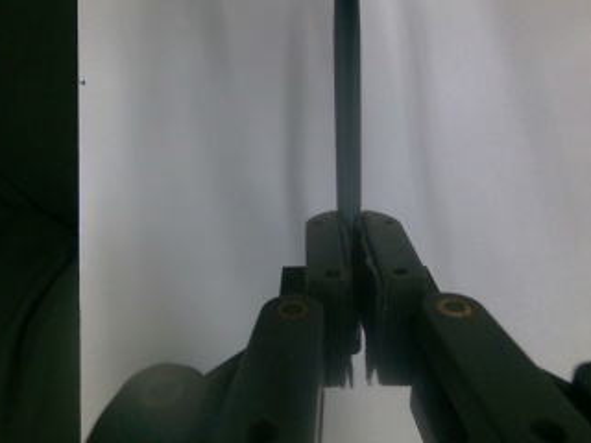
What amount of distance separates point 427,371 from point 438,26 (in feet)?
0.53

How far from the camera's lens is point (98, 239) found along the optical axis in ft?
0.56

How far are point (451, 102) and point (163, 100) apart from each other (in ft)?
0.41

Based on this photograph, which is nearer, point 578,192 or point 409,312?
point 409,312

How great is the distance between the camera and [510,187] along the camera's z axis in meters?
0.16

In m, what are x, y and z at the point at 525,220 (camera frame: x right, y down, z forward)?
(0.095, 0.000, 0.161)

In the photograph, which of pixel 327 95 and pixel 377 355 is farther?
pixel 327 95

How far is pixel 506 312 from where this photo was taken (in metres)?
0.16

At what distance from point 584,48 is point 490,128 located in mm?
58

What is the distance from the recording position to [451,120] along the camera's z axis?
169mm

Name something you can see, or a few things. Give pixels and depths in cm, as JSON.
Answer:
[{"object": "brush handle", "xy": [348, 111], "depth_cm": 9.3}]

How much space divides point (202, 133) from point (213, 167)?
16mm

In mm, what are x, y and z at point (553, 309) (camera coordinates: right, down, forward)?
(103, 35, 155)

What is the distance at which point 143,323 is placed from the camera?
6.39 inches

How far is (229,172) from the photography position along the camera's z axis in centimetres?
17.1

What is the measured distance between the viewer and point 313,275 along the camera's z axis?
0.08 metres

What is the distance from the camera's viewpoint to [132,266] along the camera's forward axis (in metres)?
0.17

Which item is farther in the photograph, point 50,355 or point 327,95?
point 50,355
